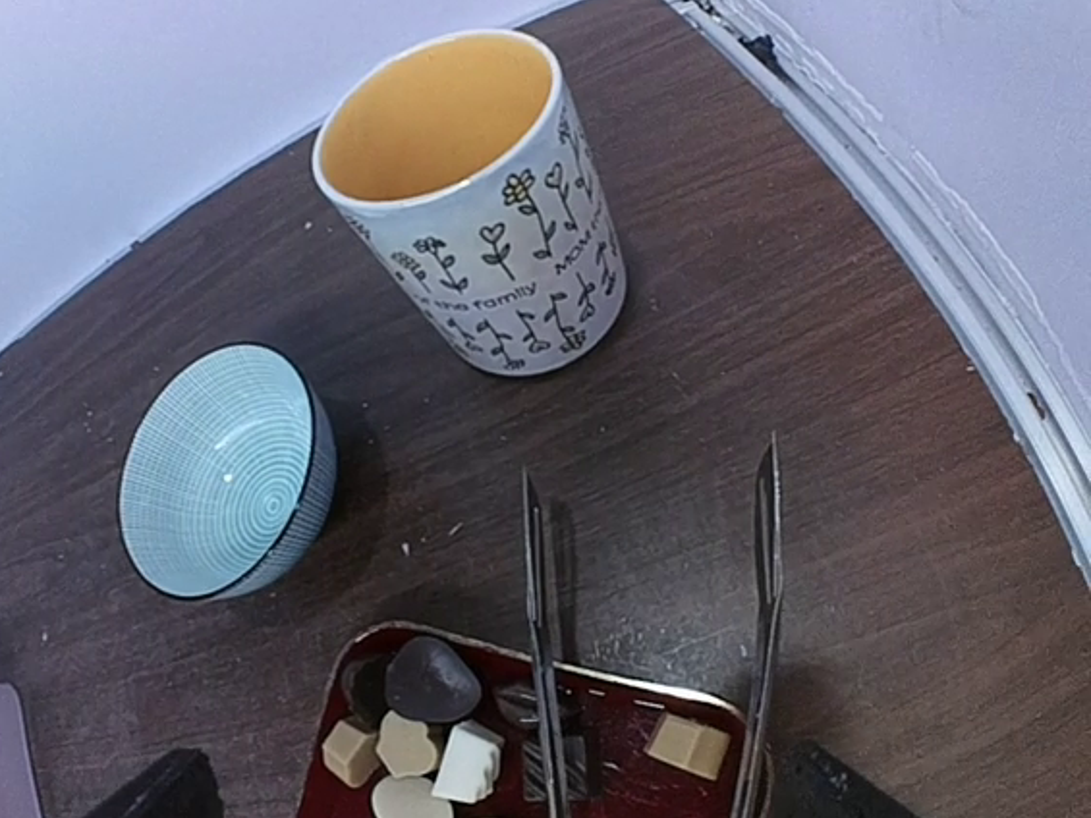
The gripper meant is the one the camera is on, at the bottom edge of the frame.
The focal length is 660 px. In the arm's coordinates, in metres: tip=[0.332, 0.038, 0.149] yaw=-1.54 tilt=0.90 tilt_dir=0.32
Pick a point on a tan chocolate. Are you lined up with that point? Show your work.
Tan chocolate: at (686, 745)
Spot straight below the gripper: (628, 750)
Offset right in the picture ≈ 0.022 m
Offset up in the picture ≈ 0.000 m
Picture right, in the arm's axes = (cos(yaw), sin(yaw)) = (cos(-1.54), sin(-1.54)) = (0.031, -1.000)
Picture up, in the arm's axes = (-sin(yaw), cos(yaw)) = (1.000, 0.031)
Move = offset right * picture right + offset up * picture up = 0.022 * (0.031, -1.000) + 0.000 * (1.000, 0.031) = (0.001, -0.022) m
New position = tip + move = (0.332, 0.038) + (0.001, -0.022) = (0.333, 0.016) m
Length of the move = sqrt(0.001^2 + (-0.022)^2) = 0.022 m
Lined up (within 0.02 m)? 0.022 >= 0.02, so no
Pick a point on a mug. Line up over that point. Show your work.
Mug: at (454, 159)
Spot straight below the gripper: (628, 750)
Offset right in the picture ≈ -0.031 m
Offset up in the picture ≈ 0.212 m
Picture right, in the arm's axes = (cos(yaw), sin(yaw)) = (cos(-1.54), sin(-1.54)) = (0.031, -1.000)
Picture up, in the arm's axes = (-sin(yaw), cos(yaw)) = (1.000, 0.031)
Move = offset right * picture right + offset up * picture up = -0.031 * (0.031, -1.000) + 0.212 * (1.000, 0.031) = (0.211, 0.038) m
New position = tip + move = (0.332, 0.038) + (0.211, 0.038) = (0.543, 0.076) m
Length of the move = sqrt(0.211^2 + 0.038^2) = 0.214 m
Already lined up (within 0.02 m)? 0.214 >= 0.02, so no
